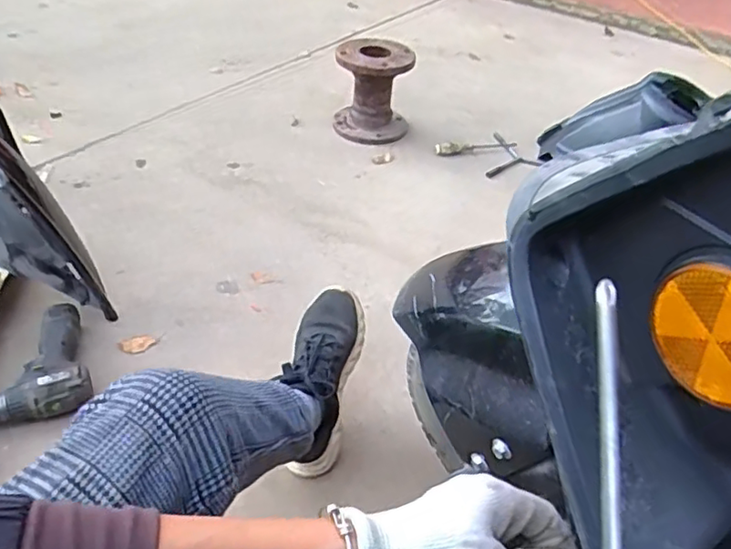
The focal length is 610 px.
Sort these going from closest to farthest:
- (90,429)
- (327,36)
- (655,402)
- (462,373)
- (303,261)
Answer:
1. (655,402)
2. (90,429)
3. (462,373)
4. (303,261)
5. (327,36)

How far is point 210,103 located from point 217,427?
52.28 inches

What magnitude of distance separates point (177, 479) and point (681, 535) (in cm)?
28.8

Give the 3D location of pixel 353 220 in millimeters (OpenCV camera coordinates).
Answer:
(-25, -108, 1226)

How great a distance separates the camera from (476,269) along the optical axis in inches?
23.72

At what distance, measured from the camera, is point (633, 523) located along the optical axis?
10.32 inches

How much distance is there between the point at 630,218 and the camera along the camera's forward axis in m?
0.255

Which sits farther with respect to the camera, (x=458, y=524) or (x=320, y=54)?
(x=320, y=54)

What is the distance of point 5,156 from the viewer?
1.085 m

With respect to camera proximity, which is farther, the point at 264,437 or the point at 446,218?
the point at 446,218

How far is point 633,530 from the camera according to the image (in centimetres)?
26.2

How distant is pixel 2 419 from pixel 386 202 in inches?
30.69

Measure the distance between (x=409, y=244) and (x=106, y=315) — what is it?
1.786ft

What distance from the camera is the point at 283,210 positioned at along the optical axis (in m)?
1.261

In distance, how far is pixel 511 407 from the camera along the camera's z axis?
46.7 centimetres

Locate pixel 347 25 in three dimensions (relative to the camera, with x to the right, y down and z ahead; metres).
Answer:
(-0.061, -0.849, 2.101)

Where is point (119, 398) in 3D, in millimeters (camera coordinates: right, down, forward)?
(-164, 82, 409)

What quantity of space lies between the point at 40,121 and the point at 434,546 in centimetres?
168.9

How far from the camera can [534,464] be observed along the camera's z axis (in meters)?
0.469

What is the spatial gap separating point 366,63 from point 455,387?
1.006 metres

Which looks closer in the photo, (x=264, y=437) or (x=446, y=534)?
(x=446, y=534)

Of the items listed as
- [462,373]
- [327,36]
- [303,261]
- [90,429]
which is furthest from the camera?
[327,36]

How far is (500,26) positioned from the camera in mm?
2003
